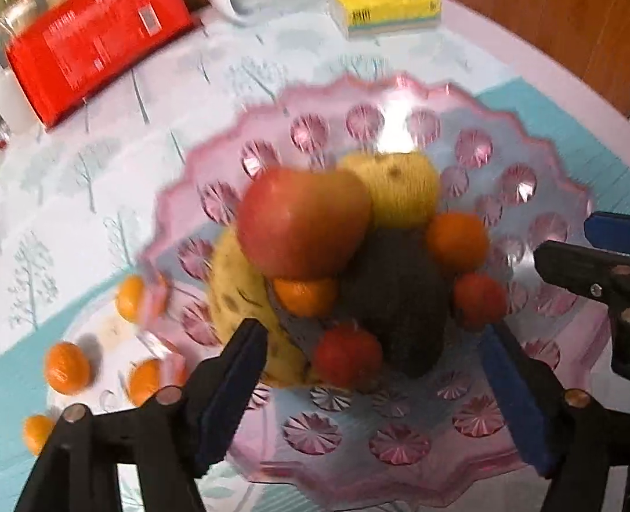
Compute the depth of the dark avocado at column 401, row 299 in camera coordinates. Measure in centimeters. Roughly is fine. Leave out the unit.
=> 18
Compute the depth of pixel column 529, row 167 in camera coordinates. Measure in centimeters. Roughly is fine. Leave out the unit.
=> 20
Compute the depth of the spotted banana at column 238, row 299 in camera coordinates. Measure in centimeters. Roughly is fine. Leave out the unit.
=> 18
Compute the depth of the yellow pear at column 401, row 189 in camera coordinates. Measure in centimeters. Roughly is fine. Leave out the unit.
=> 19
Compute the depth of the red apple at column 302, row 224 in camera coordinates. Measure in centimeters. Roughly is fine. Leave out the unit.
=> 16
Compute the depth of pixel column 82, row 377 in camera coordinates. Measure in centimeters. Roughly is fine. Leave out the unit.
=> 21
